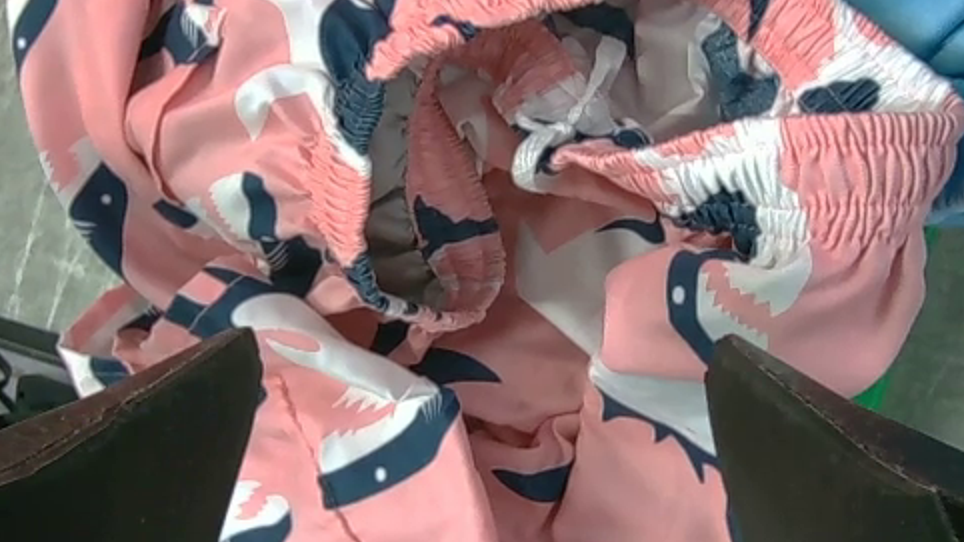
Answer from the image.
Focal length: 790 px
The axial distance from the jaws to the cloth located at <671, 151> is 5.9cm.
The lateral correction needed for the cloth located at <671, 151> is to the right.
